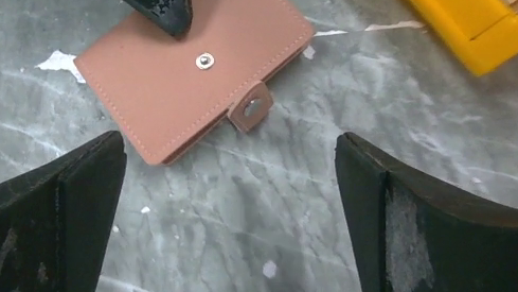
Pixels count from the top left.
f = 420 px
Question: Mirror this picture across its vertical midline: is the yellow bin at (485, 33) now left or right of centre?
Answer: Left

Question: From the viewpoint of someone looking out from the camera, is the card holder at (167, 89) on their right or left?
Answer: Left

